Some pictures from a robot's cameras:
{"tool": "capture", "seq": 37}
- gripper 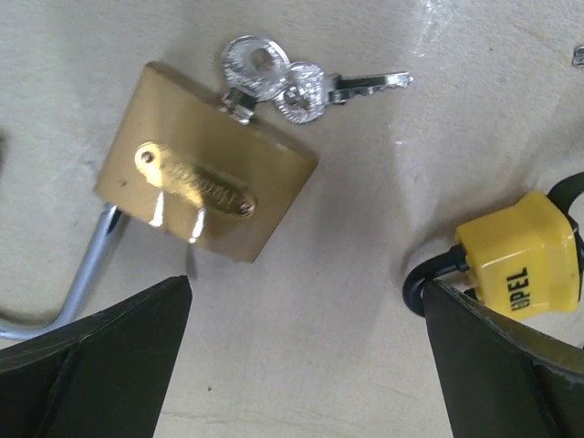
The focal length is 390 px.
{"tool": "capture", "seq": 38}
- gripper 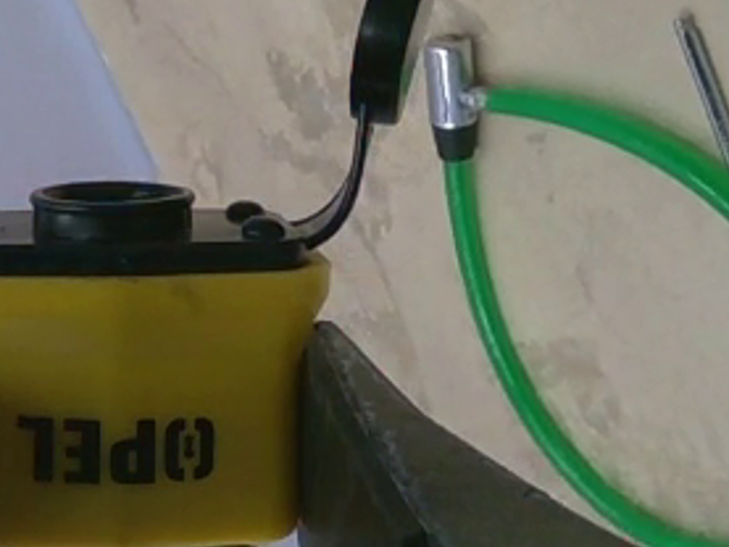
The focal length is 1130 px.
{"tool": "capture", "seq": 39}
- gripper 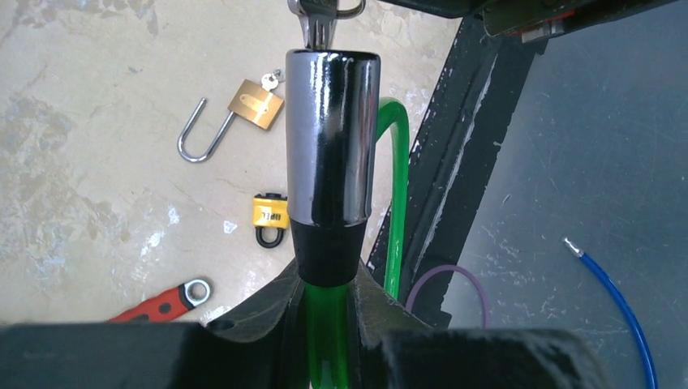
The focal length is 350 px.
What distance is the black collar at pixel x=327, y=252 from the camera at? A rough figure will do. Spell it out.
Nine centimetres.
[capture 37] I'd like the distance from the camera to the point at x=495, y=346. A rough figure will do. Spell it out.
Eight centimetres.
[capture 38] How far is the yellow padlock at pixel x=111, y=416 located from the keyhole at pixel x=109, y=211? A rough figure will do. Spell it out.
Two centimetres.
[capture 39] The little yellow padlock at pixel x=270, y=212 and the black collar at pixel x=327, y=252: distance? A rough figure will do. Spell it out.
Thirty-four centimetres.
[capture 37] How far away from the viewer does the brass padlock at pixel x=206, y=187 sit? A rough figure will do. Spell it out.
Twelve centimetres.
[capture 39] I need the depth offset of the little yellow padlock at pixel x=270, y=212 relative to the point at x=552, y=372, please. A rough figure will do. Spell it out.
Thirty-nine centimetres.
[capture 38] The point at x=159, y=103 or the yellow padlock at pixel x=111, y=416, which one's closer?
The yellow padlock at pixel x=111, y=416.
